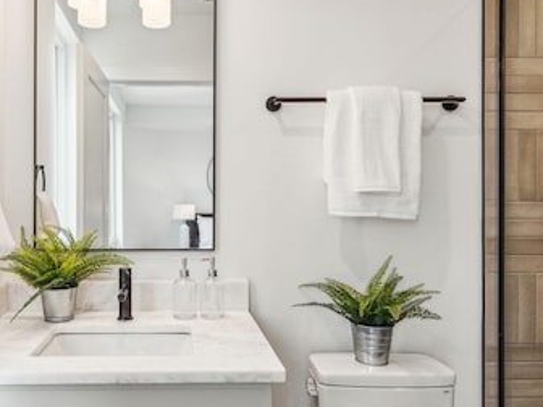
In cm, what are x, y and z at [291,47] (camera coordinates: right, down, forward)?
(6, -52, 185)

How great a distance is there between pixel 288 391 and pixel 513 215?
0.90 meters

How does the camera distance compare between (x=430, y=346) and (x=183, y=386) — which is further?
(x=430, y=346)

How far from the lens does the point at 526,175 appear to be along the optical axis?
1819 mm

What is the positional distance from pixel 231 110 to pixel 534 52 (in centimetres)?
91

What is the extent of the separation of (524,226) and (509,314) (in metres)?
0.28

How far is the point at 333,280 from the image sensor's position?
1879 mm

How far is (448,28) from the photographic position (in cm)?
193

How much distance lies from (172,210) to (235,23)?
65 centimetres

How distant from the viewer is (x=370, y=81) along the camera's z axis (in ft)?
6.23

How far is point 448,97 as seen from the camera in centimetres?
191

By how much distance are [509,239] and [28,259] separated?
4.90 feet

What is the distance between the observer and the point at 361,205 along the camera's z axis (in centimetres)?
180

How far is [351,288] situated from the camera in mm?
1816

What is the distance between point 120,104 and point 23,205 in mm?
465

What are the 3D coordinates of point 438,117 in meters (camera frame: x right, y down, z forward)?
(0.54, -0.29, 1.93)

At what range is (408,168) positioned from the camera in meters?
1.82

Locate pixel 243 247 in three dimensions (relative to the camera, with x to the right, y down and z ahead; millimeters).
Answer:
(-99, 147, 1844)

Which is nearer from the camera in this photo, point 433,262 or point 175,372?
point 175,372

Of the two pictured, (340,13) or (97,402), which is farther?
(340,13)

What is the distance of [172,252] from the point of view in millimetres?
1813
